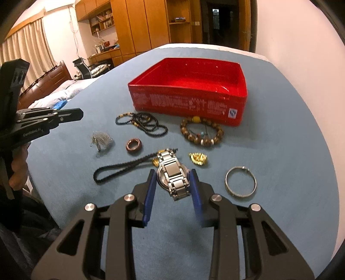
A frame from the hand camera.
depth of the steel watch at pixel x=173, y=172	0.112 meters
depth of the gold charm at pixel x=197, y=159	0.192 meters
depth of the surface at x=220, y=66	0.341 meters
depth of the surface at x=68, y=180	0.184 meters
